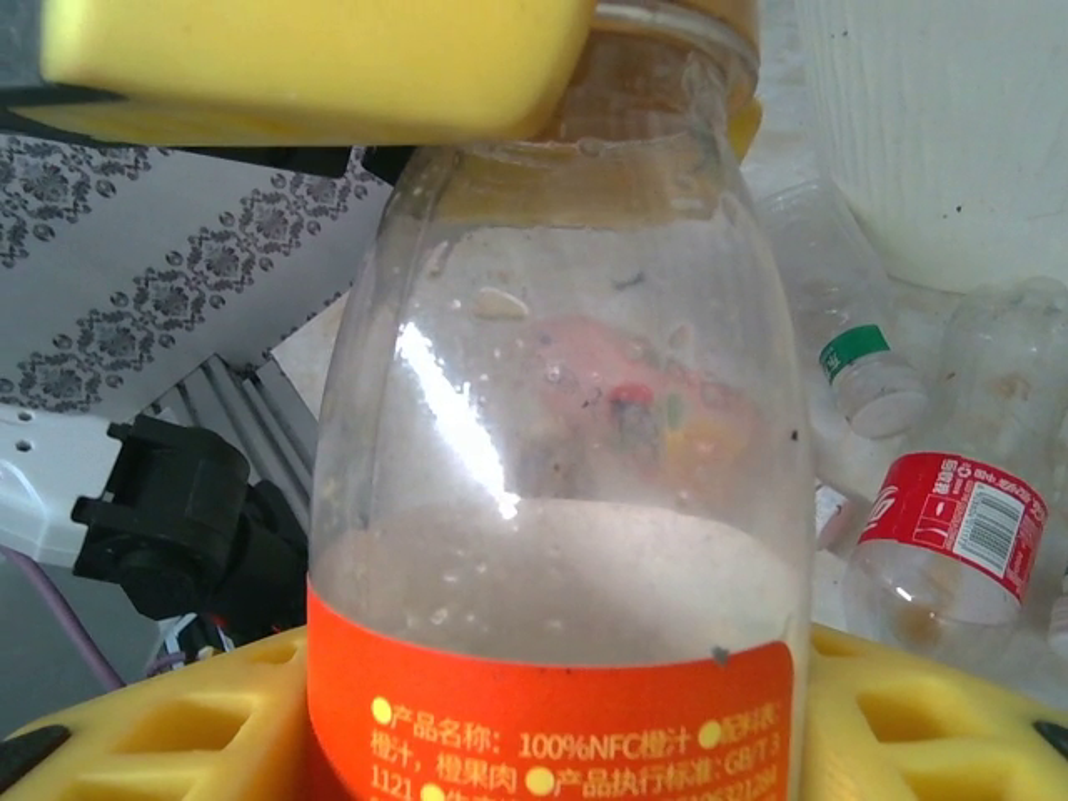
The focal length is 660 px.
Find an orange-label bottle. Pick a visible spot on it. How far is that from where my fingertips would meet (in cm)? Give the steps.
Where the fingertips would meet: pixel (538, 655), depth ≈ 9.3 cm
Orange-label bottle: pixel (418, 725), depth ≈ 5.8 cm
Ahead = object depth - fingertip depth = 5.8 - 9.3 = -3.5 cm
Right of the fingertips ≈ -1.1 cm
Down from the fingertips ≈ -0.7 cm
Straight-line distance = √(ahead² + right² + down²) = √((-3.5)² + (-1.1)² + (-0.7)²) = 3.7 cm
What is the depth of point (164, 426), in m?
0.347
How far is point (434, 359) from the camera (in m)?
0.070
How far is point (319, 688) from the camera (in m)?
0.068
